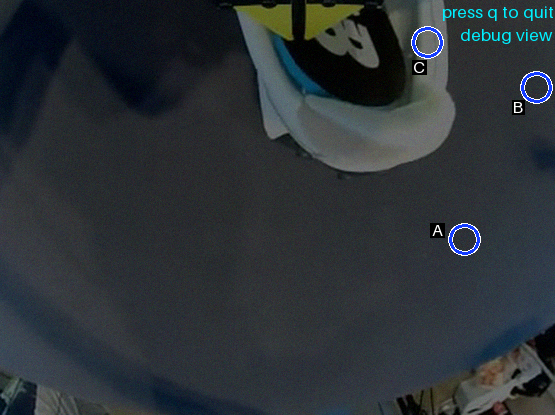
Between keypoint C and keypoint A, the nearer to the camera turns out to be keypoint C.
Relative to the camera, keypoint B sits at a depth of 183 millimeters.
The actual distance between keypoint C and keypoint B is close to 188 millimeters.
